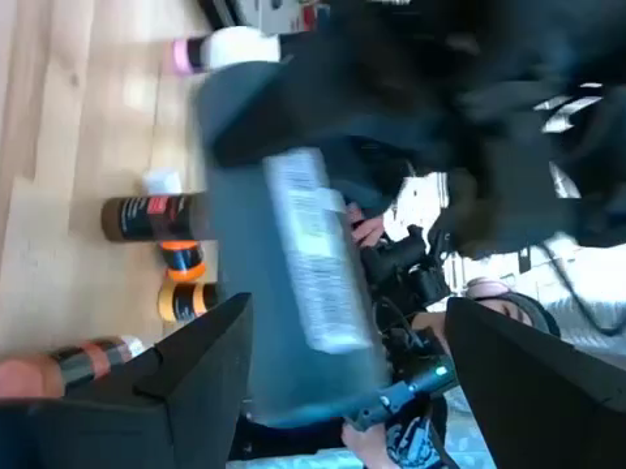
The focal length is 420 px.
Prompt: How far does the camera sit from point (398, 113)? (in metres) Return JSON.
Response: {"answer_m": 0.144}

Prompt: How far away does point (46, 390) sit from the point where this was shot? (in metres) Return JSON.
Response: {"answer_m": 0.187}

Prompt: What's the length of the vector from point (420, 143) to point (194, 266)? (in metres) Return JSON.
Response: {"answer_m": 0.266}

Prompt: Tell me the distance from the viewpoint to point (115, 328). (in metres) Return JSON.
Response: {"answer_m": 0.296}

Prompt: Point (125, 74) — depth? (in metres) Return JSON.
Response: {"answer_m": 0.318}

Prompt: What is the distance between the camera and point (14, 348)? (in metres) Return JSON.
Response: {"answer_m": 0.207}

